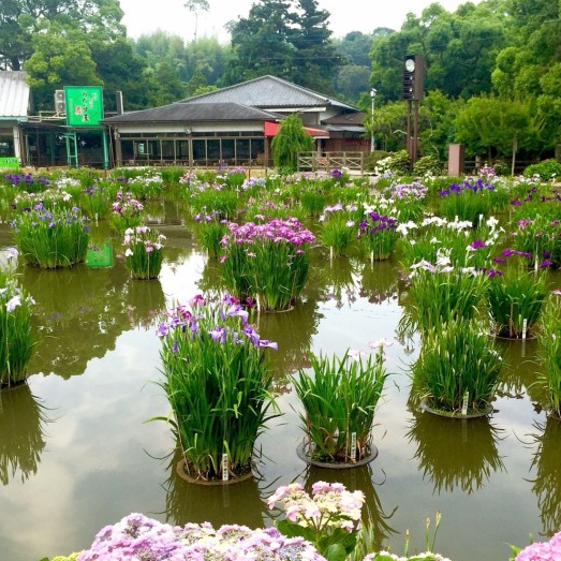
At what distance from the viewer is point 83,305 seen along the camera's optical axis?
720 centimetres

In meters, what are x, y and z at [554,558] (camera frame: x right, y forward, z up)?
(0.63, 1.61, -0.64)

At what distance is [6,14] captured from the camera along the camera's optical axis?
45.9m

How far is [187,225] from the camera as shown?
562 inches

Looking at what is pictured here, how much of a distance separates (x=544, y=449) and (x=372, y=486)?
3.47 feet

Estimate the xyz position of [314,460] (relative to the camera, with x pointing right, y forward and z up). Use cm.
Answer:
(18, 366, -95)

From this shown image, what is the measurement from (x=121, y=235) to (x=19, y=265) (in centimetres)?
266

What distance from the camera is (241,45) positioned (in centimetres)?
5253

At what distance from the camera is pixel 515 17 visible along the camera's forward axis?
29.6 meters

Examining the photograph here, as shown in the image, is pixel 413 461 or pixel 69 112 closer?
pixel 413 461

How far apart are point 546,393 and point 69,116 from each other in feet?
111

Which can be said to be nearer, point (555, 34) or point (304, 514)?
point (304, 514)

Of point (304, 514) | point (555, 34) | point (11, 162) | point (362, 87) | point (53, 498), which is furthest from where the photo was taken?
point (362, 87)

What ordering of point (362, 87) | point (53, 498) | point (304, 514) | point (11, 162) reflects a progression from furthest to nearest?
point (362, 87)
point (11, 162)
point (53, 498)
point (304, 514)

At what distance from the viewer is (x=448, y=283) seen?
5197mm

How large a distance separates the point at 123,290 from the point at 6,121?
30.9m

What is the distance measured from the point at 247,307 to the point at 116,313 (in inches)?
50.9

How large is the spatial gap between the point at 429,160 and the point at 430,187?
791 centimetres

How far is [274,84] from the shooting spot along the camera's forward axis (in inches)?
1619

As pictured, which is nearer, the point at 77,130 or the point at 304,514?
the point at 304,514

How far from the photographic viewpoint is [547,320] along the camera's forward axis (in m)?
4.91

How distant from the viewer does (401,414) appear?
4.30m

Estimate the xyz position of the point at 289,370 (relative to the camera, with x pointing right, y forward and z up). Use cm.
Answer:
(6, 512, -66)
